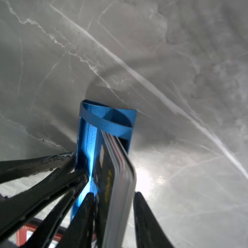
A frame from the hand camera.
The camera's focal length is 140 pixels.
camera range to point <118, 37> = 0.10 m
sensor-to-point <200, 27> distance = 0.10 m
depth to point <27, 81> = 0.11 m
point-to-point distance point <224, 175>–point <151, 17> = 0.13 m
